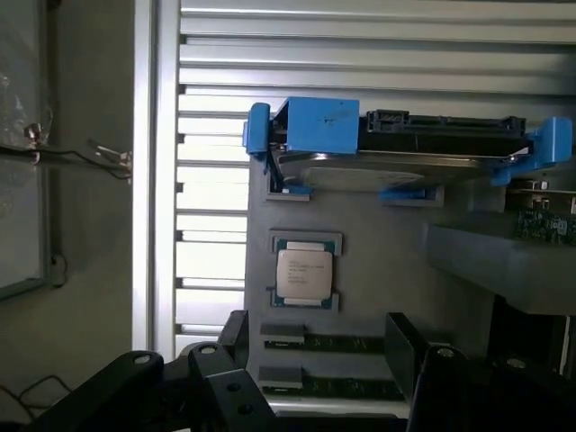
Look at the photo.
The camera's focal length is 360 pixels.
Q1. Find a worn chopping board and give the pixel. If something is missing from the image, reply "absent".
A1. absent

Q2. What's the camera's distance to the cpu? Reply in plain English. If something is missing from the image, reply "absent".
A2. The cpu sits about 27.2 centimeters away.

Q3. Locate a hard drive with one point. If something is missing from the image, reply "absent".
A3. (406, 148)

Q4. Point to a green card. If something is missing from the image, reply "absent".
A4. (544, 225)

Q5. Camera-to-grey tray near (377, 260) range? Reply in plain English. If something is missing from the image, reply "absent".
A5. That's 28.3 centimeters.

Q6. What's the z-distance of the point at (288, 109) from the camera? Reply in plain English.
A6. It's roughly 12.9 centimeters from the lens.

